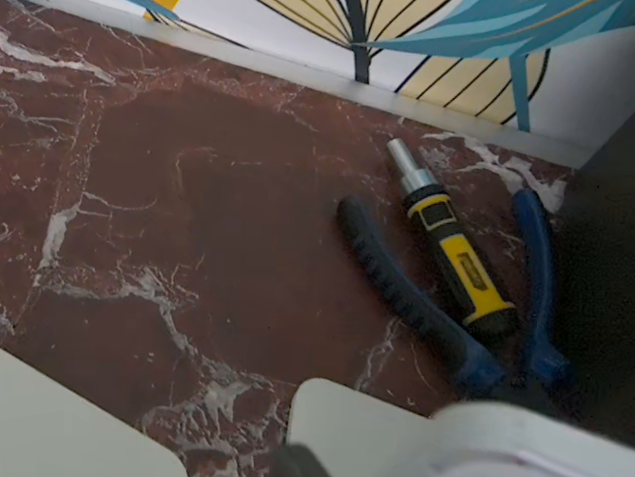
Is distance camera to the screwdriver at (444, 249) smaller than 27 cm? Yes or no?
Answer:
no
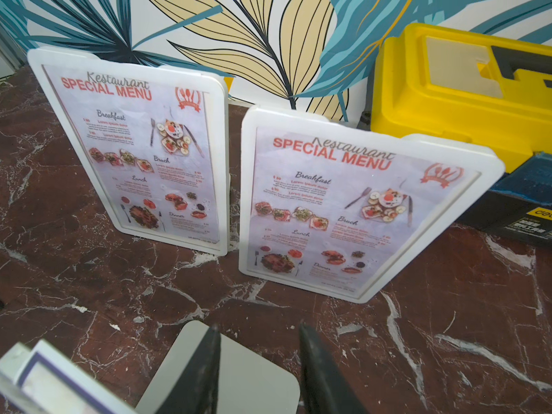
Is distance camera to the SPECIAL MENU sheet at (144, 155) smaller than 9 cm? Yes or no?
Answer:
no
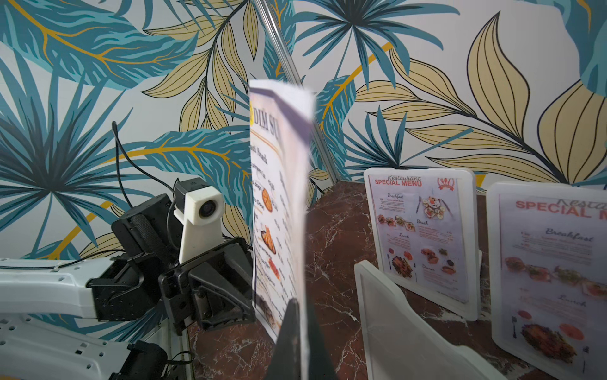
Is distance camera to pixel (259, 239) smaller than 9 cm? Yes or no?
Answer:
no
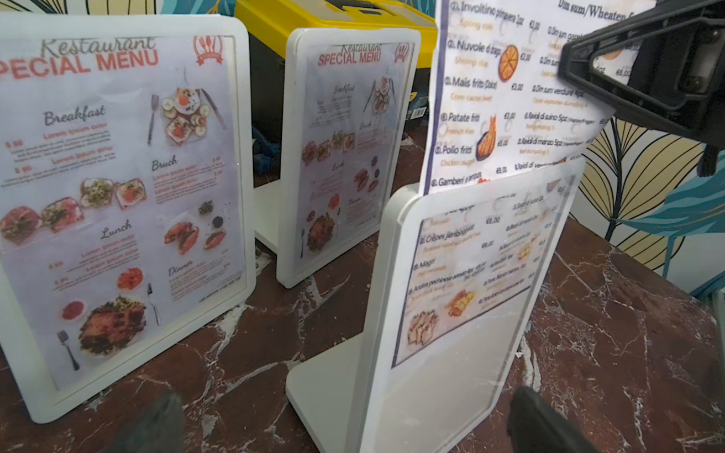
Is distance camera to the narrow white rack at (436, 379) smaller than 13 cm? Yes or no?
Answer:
no
